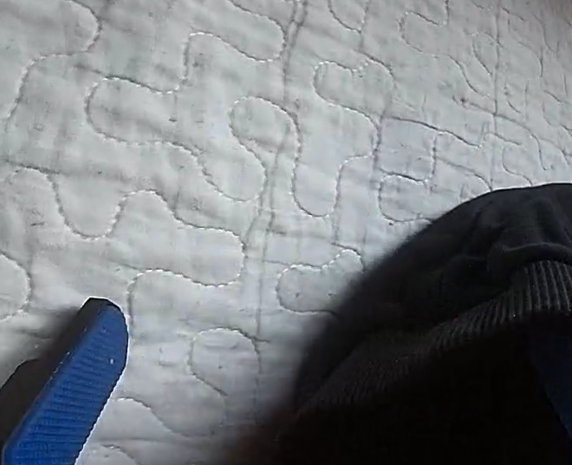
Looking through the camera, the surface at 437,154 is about seven inches away.
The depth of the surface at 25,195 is four inches.
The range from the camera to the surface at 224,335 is five inches.
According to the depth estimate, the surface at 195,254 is five inches from the camera.
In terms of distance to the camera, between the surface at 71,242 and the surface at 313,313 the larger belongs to the surface at 313,313.
